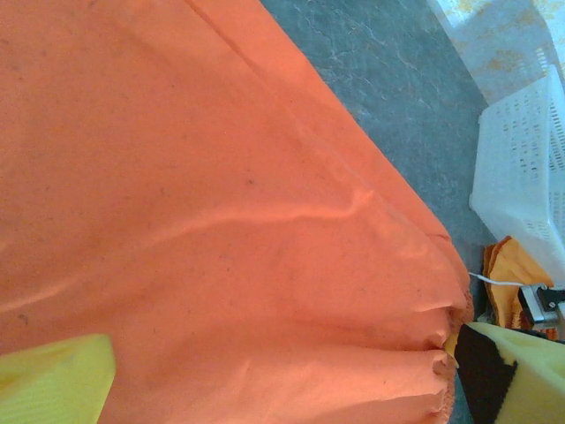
**Question:** depth from camera for the basket at pixel (525, 169)
Use cm.
**Answer:** 46.9

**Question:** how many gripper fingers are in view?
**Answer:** Two gripper fingers are in view.

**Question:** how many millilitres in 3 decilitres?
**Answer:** 3 decilitres is 300 millilitres.

**Question:** The spot at pixel (48, 15) — depth? Use cm.
**Answer:** 16.7

**Question:** Quick one: the spot at pixel (177, 245) or the spot at pixel (482, 179), which is farther out from the camera?
**Answer:** spot at pixel (482, 179)

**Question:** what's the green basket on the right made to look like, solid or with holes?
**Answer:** The basket is white, not green, and it has holes in its sides.

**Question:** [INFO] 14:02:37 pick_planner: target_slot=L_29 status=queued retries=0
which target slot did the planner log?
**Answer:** L_29

**Question:** How far is the spot at pixel (283, 221) from me, looking through this camera? Use cm.
**Answer:** 25.3

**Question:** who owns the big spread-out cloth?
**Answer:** Can't tell from a photo.

